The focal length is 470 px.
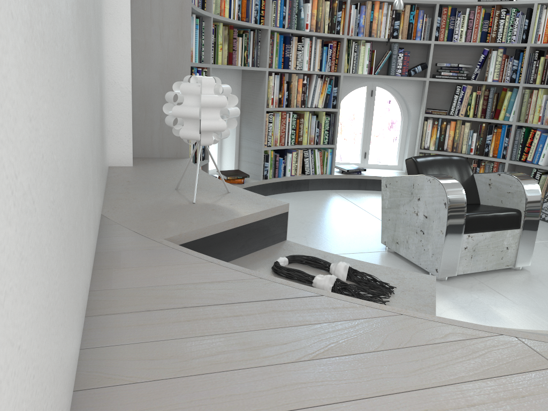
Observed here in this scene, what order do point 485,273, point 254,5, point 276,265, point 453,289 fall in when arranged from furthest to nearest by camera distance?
point 254,5 > point 485,273 > point 453,289 > point 276,265

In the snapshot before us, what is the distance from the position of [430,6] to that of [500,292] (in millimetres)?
3392

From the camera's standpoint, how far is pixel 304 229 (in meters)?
3.92

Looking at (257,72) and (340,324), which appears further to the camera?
(257,72)

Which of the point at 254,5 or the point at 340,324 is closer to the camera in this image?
the point at 340,324

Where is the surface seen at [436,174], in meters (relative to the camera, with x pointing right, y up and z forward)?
(1.10, 0.11, 3.19)

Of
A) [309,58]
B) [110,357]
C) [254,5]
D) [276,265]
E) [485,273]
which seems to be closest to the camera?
[110,357]

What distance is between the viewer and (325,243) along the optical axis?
3631 mm

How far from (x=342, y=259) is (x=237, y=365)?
1.09 metres

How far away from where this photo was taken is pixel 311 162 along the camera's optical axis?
17.0 ft

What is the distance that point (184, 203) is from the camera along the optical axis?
1997mm

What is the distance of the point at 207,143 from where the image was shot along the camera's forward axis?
6.66 ft

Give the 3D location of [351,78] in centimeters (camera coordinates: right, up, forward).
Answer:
(89, 128, 542)

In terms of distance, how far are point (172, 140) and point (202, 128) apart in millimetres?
1077

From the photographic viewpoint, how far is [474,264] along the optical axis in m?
3.14

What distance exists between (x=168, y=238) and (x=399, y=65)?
13.7ft

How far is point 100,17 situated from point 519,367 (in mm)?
1934

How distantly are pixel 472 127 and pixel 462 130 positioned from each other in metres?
0.28

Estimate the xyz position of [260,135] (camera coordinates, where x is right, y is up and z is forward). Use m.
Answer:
(-0.13, 0.55, 4.71)

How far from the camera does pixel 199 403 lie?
2.68 ft

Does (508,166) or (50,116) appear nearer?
(50,116)

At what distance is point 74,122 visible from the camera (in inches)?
36.6

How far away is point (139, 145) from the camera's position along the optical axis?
2.90 metres
